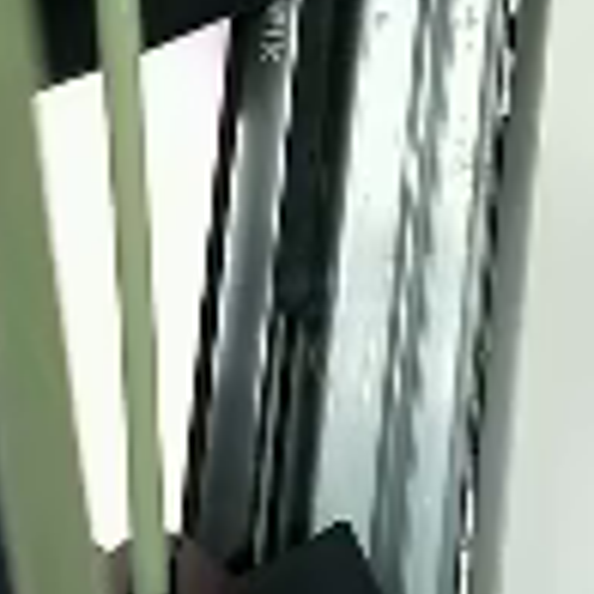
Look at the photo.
[request] What's the depth of pixel (306, 215) in this frame? A rough figure will do. Reply in plain English.
[reply] 333 millimeters.
[request] What's the camera depth reading for pixel (421, 590)? A rough figure will do. Reply in plain English.
[reply] 333 millimeters.
[request] Pixel (281, 536) is how far from pixel (469, 215)? A rough figure will do. Reply in plain English.
[reply] Somewhere around 86 millimeters.
[request] If you stretched a string from pixel (281, 215) straight to pixel (306, 215), how long would it be? A rough figure will do. Reply in plain English.
[reply] It's about 6 millimeters.
[request] How far from the camera would you say pixel (536, 457) is? A rough figure will do. Reply in plain English.
[reply] Roughly 343 millimeters.
